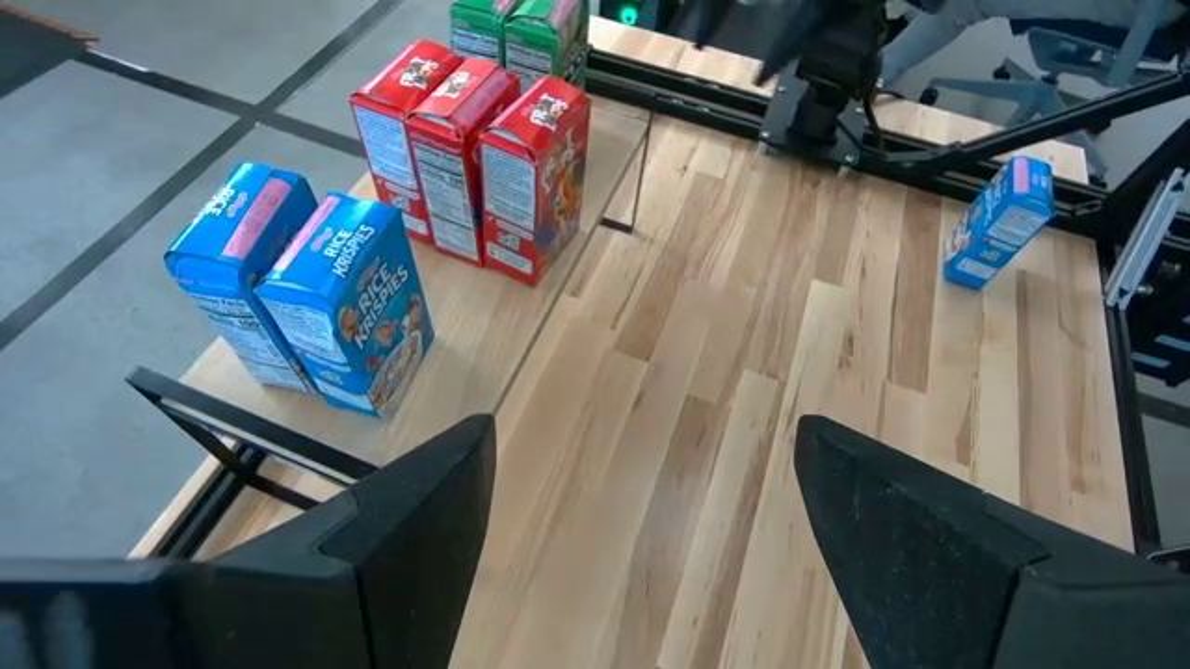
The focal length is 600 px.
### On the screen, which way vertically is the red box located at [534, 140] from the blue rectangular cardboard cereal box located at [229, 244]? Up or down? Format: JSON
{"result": "up"}

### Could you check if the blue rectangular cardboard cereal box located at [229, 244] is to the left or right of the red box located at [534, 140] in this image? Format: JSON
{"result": "left"}

